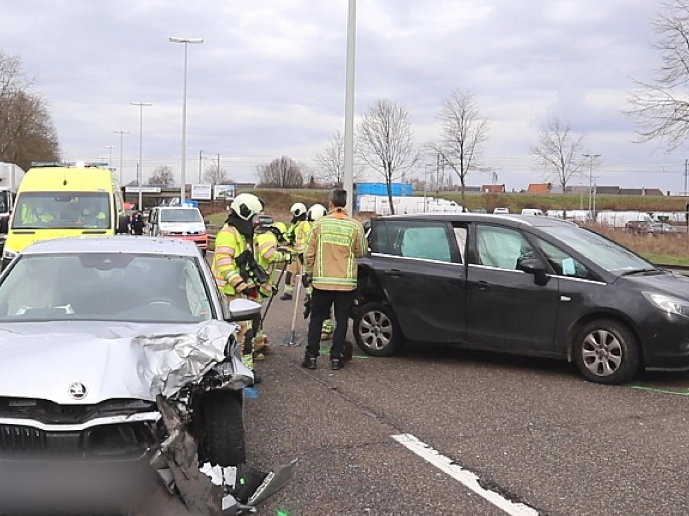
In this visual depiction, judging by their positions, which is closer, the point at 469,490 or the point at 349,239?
the point at 469,490

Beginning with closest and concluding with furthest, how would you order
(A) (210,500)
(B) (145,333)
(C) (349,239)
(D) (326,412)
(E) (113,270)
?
1. (A) (210,500)
2. (B) (145,333)
3. (E) (113,270)
4. (D) (326,412)
5. (C) (349,239)

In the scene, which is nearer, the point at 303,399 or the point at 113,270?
the point at 113,270

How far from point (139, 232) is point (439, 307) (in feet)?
82.0

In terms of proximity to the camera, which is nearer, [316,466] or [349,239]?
[316,466]

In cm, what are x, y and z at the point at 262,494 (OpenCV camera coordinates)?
(-43, 124, 429)

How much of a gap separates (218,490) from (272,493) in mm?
525

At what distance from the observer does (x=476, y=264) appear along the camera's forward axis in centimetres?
876

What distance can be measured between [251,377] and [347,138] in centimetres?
1381

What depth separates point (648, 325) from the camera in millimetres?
7593

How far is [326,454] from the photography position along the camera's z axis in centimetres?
552

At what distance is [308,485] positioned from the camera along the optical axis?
4896mm

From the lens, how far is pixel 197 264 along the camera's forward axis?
5810 mm

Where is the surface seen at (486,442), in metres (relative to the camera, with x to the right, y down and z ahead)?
(1.01, 1.32, 5.93)

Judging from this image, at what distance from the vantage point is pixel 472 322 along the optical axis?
8632 millimetres

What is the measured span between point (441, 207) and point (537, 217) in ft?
179

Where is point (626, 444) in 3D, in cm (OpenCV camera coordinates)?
(201, 133, 595)

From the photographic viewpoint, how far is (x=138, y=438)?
373cm

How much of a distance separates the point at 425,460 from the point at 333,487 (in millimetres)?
843

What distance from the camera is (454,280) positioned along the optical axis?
8.76m

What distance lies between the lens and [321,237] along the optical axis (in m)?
8.40

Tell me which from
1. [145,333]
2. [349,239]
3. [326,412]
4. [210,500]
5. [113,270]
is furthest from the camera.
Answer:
[349,239]

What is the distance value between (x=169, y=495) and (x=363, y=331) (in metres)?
5.82
